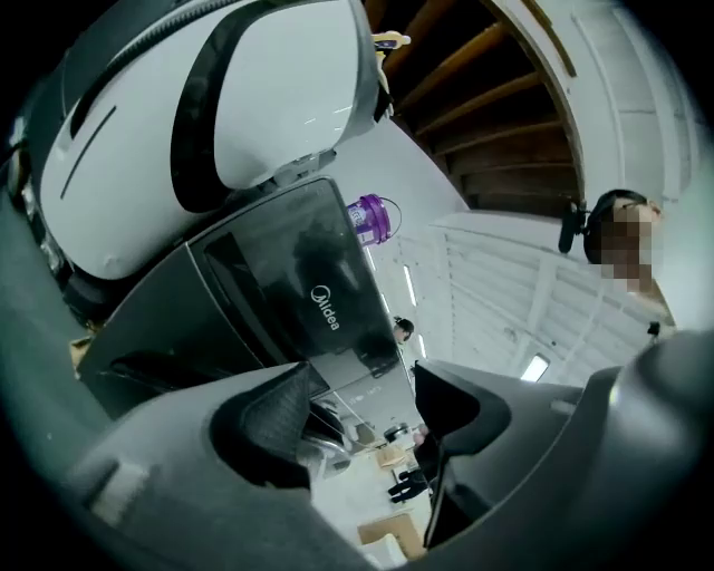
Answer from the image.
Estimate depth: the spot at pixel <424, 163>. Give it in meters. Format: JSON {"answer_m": 1.4}
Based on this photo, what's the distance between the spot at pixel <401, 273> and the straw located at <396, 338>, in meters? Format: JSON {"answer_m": null}
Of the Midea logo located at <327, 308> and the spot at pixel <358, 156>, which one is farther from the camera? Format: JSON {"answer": "spot at pixel <358, 156>"}
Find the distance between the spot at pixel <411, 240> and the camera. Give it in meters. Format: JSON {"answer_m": 3.7}
